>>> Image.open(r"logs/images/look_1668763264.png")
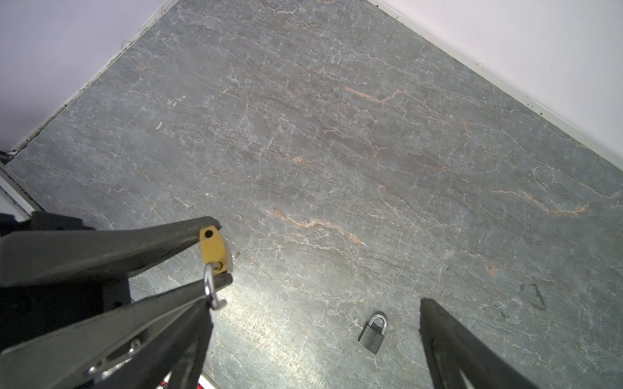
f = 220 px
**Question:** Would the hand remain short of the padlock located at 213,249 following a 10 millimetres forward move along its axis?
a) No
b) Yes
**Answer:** b

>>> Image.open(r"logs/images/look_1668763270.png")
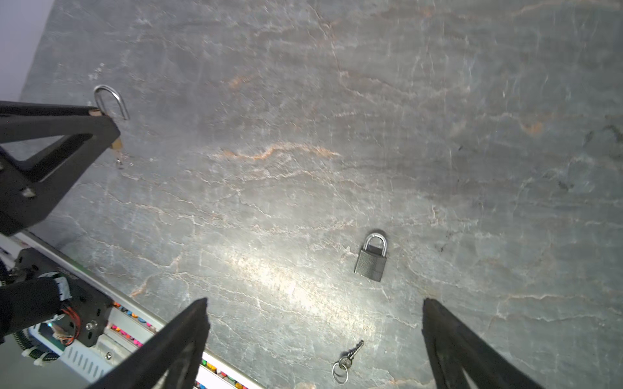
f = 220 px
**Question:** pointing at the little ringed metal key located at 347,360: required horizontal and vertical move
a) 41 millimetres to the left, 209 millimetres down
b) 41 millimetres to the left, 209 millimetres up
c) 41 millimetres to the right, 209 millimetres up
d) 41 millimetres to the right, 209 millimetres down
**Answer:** d

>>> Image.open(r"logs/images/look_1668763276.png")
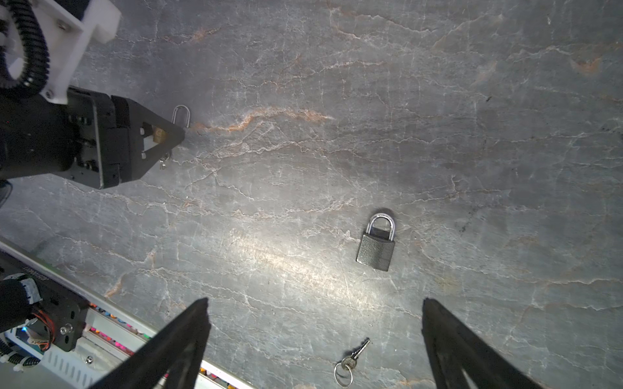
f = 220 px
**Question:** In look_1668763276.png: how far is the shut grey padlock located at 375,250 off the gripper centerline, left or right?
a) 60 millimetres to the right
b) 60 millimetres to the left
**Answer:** a

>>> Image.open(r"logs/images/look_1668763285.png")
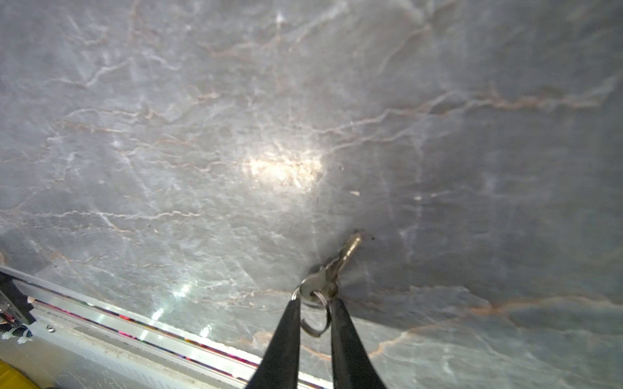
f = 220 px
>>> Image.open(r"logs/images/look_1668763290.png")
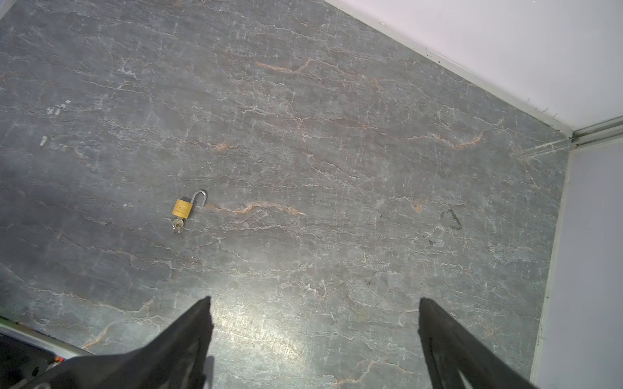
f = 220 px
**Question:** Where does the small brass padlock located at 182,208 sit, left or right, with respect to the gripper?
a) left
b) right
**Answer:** a

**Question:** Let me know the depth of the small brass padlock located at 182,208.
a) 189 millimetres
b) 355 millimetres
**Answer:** b

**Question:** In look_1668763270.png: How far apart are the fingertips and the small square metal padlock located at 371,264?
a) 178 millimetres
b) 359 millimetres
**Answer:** a

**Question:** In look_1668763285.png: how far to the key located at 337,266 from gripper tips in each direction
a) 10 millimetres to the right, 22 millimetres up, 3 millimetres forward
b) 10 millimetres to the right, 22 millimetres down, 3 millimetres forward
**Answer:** a

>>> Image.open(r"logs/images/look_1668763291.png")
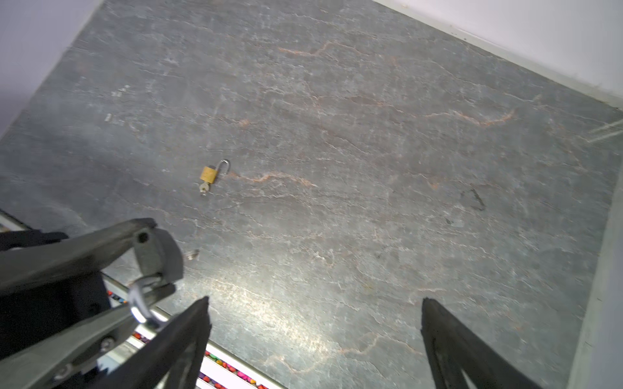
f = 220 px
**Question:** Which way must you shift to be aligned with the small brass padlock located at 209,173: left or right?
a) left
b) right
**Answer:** a

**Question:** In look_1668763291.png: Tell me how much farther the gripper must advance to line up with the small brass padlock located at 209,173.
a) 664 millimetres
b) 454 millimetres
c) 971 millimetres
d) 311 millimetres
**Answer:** d

